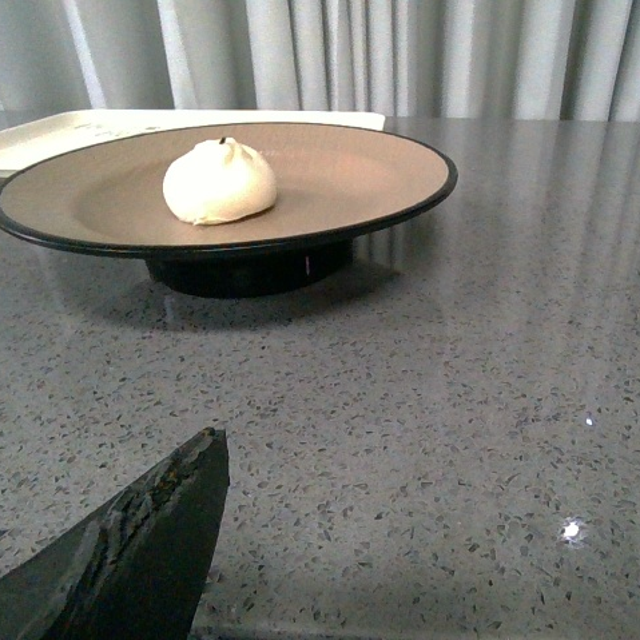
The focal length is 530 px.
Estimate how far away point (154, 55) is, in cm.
70.1
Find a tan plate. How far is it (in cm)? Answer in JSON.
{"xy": [364, 167], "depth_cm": 33.2}
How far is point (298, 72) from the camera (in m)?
0.677
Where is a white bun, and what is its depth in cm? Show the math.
Pixel: (219, 181)
Endpoints: (164, 192), (272, 170)
Size in pixels = sqrt((272 - 164)^2 + (192 - 170)^2) = 110 px
Real size: about 5.7 cm
Distance = focal length * real size / size in pixels = 530 * 5.7 / 110 = 27.5 cm
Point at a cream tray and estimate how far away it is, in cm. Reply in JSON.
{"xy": [18, 139], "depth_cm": 52.5}
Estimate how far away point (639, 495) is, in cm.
15.5
